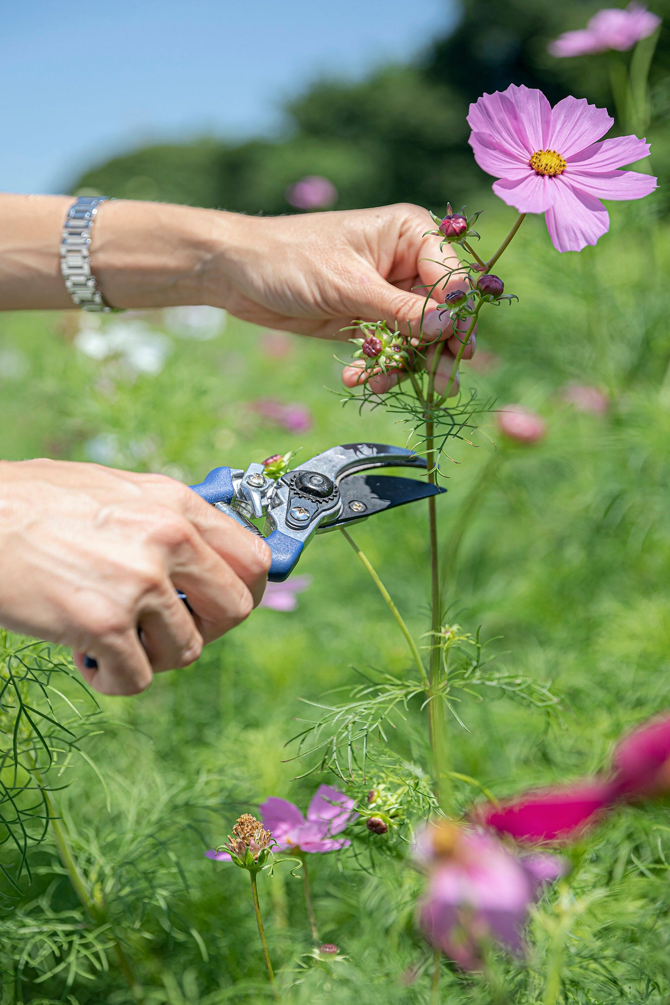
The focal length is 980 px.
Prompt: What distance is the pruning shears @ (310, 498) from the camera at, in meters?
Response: I'd estimate 0.449 meters.

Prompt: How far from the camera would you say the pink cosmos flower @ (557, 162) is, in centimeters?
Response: Its depth is about 39.0 centimeters.

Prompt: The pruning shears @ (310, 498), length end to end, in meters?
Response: It comes to about 0.180 meters.

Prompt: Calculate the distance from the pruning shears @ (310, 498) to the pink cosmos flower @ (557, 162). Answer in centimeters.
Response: Roughly 17.6 centimeters in a straight line.

